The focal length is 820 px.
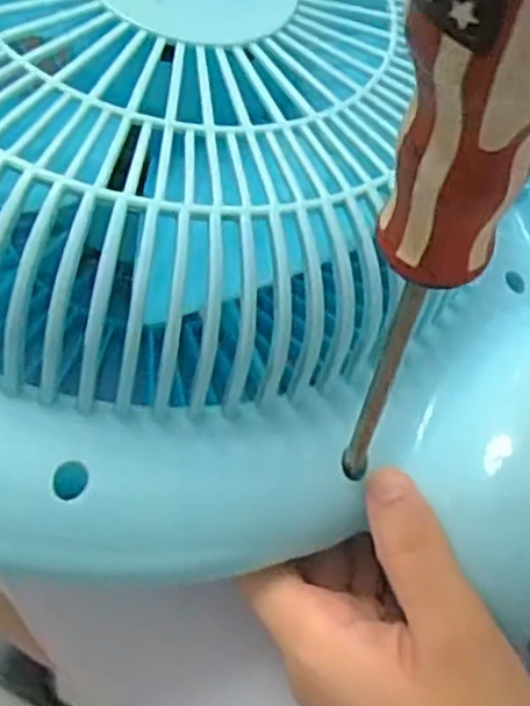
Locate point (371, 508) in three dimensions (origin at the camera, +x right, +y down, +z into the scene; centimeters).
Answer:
(3.5, 4.7, 26.8)

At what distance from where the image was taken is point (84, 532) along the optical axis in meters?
0.255

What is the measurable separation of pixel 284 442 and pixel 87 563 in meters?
0.066

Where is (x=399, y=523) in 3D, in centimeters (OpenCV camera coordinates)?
(4.2, 5.0, 25.9)

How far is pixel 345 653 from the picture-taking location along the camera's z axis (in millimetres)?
262

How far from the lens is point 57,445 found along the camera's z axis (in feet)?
0.832

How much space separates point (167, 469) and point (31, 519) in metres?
0.040

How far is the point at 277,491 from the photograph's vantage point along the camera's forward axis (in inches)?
10.42

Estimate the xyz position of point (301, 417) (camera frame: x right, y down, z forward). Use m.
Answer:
(0.013, 0.019, 0.270)

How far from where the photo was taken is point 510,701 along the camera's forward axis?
24.5 cm

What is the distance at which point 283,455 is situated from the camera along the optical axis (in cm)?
26.5

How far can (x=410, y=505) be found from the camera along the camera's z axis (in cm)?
26.4

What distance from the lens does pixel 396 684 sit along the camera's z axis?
25.4 cm

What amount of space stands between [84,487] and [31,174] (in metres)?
0.093

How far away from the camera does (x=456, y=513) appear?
27.9 centimetres
